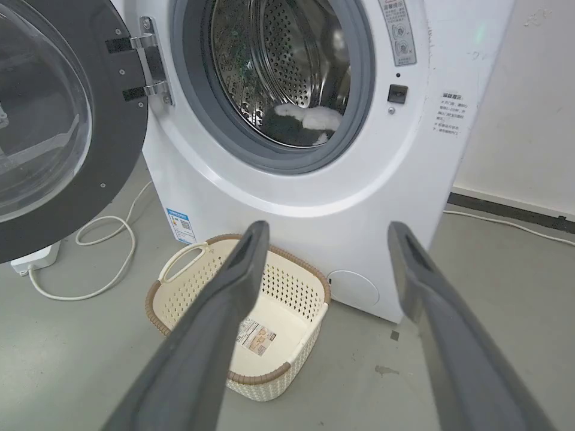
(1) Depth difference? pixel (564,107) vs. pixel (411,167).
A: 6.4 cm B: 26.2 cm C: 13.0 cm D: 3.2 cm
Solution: B: 26.2 cm
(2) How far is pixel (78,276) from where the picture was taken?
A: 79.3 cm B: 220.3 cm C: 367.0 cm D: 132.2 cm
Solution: A: 79.3 cm
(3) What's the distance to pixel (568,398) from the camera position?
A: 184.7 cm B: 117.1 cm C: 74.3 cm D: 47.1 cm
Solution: D: 47.1 cm
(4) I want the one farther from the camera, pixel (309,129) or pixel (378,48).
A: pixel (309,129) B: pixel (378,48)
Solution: A: pixel (309,129)
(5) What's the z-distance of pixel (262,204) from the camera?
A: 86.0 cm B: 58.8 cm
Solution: B: 58.8 cm
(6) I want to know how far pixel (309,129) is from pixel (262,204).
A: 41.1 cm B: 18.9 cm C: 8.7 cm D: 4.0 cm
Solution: B: 18.9 cm
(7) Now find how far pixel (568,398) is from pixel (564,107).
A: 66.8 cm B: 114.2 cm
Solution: A: 66.8 cm
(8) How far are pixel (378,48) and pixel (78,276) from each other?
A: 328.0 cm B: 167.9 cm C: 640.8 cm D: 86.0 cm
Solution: D: 86.0 cm
